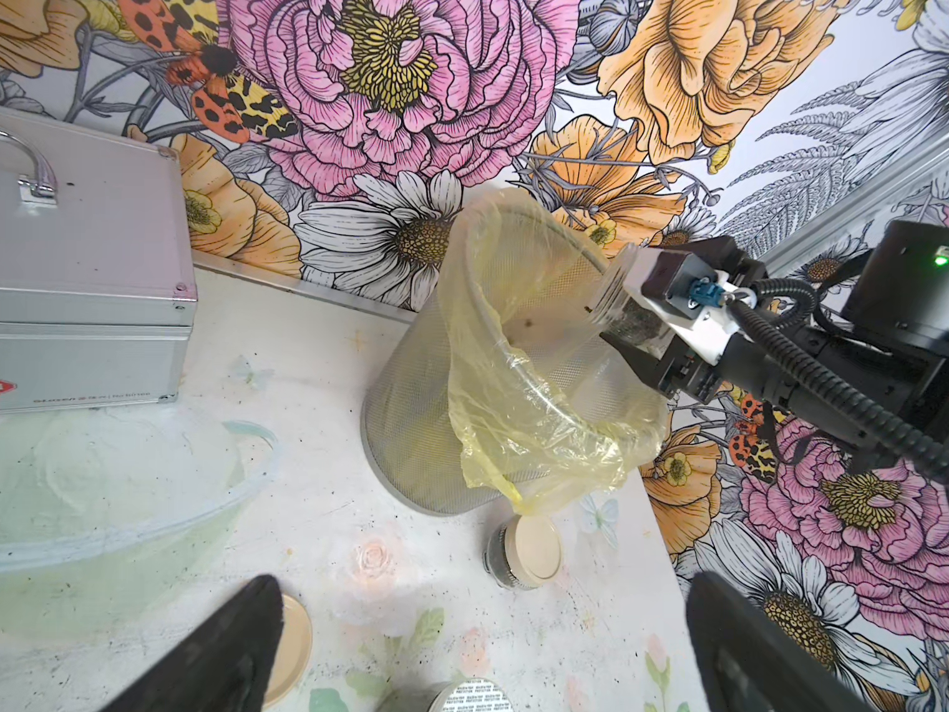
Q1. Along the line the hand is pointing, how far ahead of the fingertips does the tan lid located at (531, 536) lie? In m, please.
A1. About 0.294 metres

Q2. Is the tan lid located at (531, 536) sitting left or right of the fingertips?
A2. Right

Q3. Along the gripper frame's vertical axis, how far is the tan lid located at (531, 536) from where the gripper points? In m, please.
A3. 0.308 metres down

